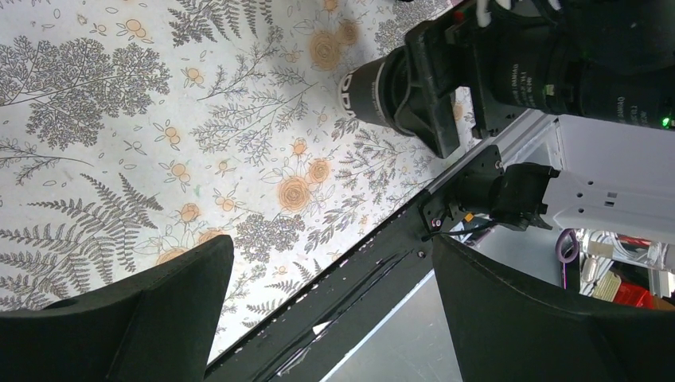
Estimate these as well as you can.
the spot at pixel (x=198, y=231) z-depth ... 0.351 meters
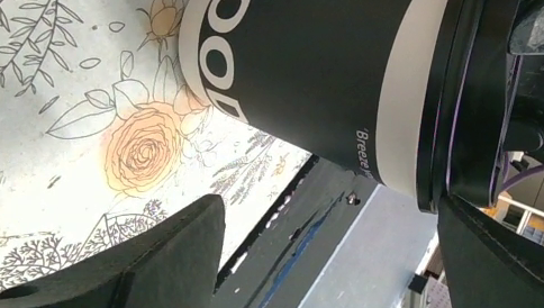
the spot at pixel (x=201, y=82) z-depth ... 0.201 meters
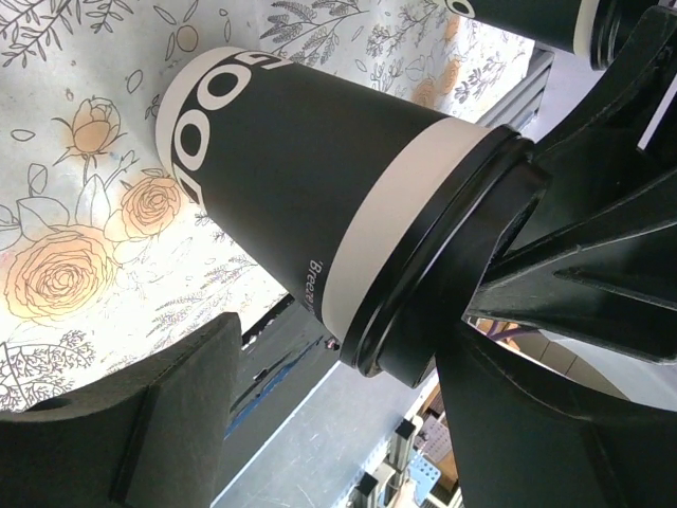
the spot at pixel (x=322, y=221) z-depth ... 0.121 meters
